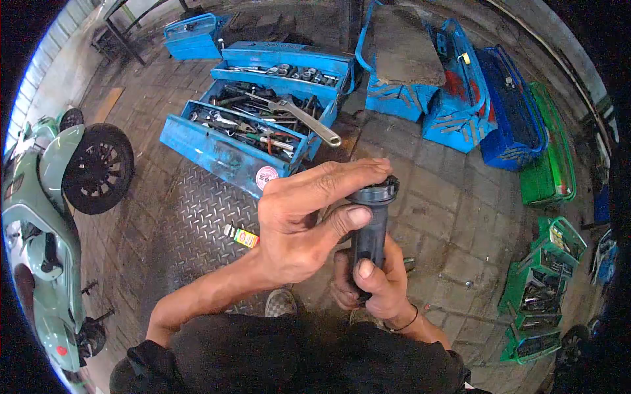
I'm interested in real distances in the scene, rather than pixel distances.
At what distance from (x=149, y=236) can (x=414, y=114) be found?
114.5cm

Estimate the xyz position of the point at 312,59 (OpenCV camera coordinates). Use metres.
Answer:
(-0.005, -0.465, 0.587)

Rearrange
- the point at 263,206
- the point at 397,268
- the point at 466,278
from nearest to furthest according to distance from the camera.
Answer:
the point at 263,206 < the point at 397,268 < the point at 466,278

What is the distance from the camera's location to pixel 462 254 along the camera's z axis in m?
0.54

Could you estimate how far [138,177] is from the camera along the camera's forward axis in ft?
2.38

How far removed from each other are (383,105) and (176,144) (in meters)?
0.71

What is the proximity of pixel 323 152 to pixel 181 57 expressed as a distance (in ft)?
4.25

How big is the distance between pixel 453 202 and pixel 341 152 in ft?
1.41

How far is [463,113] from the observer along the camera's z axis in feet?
1.44

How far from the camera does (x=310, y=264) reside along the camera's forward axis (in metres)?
0.15

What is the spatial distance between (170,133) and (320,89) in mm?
532

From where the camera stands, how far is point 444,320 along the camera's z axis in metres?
0.47

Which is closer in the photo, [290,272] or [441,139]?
[290,272]

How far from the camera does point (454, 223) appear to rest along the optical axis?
1.862 ft

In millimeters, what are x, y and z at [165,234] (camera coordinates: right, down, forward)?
(-589, 157, 636)

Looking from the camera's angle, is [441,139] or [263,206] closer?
[263,206]

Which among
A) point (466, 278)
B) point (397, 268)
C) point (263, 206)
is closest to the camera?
point (263, 206)

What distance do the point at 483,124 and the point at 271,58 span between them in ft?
2.50

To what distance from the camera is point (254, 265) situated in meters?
0.19

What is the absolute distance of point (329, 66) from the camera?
0.57 meters

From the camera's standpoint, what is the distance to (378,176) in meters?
0.14

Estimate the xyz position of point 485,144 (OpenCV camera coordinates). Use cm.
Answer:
(66.3, -19.4, 55.8)
